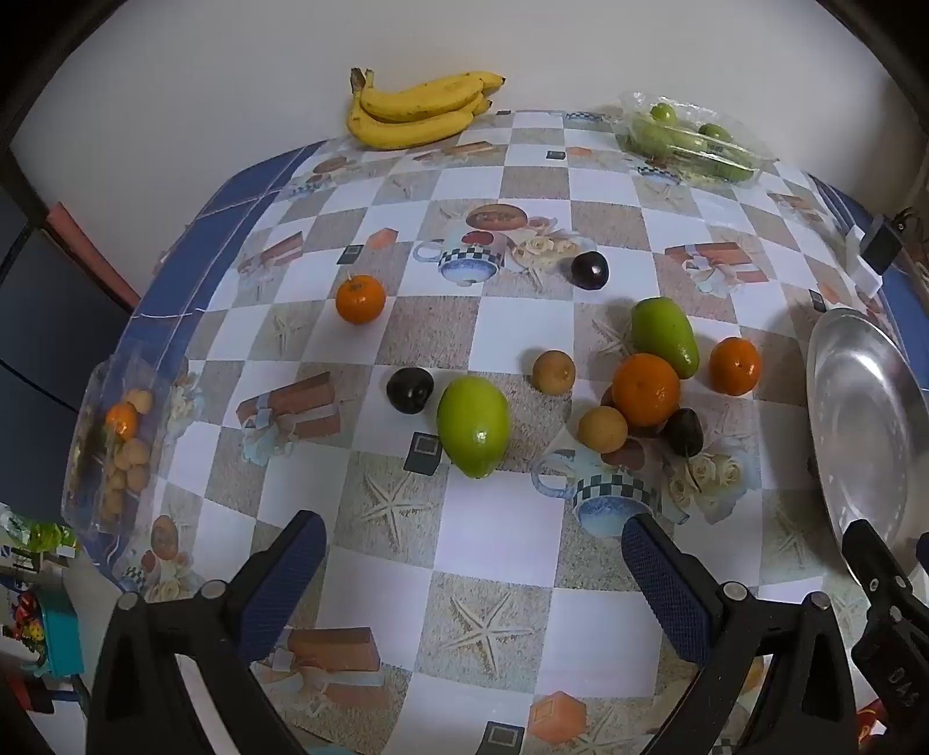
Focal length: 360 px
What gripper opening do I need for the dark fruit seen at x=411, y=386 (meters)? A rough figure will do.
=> 0.03
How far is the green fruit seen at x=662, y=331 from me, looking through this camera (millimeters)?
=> 183
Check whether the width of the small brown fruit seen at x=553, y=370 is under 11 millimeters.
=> no
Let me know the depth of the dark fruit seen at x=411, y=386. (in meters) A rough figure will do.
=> 0.20
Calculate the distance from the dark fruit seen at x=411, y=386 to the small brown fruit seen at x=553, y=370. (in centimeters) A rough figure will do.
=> 8
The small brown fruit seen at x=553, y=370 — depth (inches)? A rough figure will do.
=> 8
